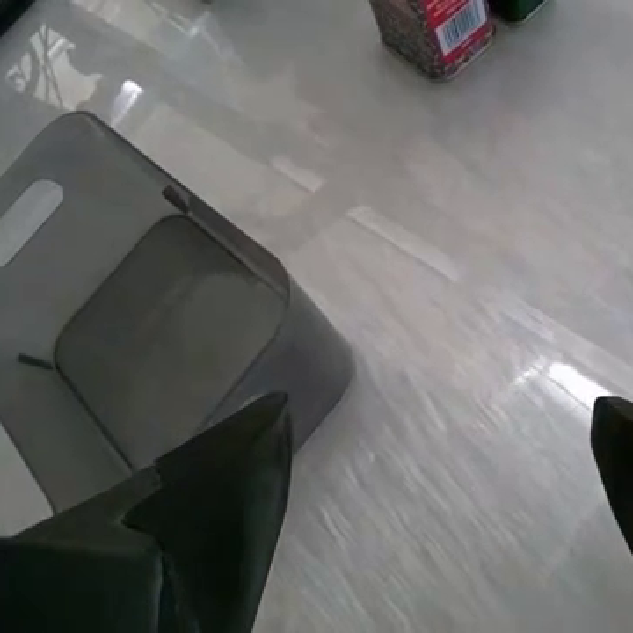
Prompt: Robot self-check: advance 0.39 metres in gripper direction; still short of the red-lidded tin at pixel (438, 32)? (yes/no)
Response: No

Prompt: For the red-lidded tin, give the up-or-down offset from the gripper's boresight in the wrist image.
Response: Up 0.092 metres

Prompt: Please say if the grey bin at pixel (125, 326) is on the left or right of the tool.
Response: Left

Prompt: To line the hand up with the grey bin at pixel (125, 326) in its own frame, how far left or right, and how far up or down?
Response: Left 0.165 metres, then down 0.066 metres

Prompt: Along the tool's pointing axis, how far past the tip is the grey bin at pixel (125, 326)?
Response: 0.218 metres

